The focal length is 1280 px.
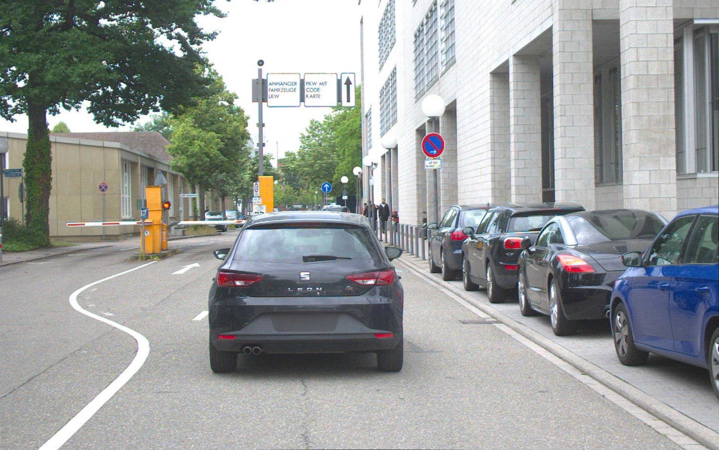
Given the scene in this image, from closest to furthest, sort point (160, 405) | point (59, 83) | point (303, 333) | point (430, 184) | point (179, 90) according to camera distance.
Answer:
point (160, 405)
point (303, 333)
point (59, 83)
point (179, 90)
point (430, 184)

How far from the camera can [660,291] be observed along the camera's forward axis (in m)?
10.7

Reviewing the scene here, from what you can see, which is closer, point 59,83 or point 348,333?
point 348,333

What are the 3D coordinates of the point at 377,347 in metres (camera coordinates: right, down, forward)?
(0.17, 1.05, 10.65)

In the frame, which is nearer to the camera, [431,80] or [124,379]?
[124,379]

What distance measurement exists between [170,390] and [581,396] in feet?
11.0

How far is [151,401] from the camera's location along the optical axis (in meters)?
9.98

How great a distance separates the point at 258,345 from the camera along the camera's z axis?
34.6 ft

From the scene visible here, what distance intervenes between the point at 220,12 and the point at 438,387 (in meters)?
34.5

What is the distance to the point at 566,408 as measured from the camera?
31.7ft

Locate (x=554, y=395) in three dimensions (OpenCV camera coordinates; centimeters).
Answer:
(160, 141, 1037)

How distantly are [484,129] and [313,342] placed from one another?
88.7ft

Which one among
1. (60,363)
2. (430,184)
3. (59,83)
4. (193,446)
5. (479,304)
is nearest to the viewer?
(193,446)

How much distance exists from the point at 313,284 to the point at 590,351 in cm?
382

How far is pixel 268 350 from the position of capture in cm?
1055

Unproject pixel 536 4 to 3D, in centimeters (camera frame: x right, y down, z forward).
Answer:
(390, -464, 2785)

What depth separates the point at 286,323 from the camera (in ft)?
34.6

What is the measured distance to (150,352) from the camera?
43.3 feet

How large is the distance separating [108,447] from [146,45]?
44153 millimetres

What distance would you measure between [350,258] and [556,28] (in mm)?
16216

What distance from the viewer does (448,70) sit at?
4808cm

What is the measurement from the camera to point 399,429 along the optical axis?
8734mm

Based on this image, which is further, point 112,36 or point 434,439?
point 112,36
